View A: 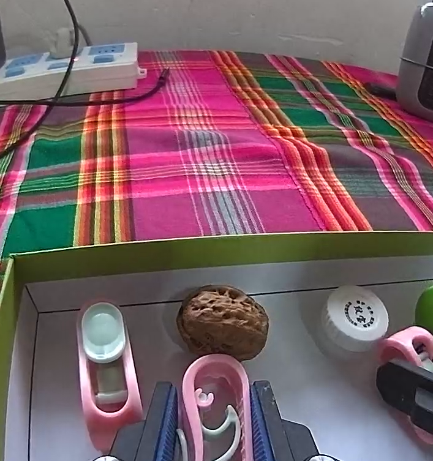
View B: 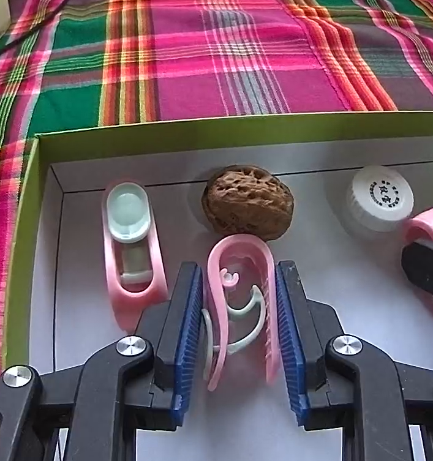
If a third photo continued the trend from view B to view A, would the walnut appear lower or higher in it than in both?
lower
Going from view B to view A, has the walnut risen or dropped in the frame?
dropped
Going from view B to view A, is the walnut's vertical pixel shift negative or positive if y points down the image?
positive
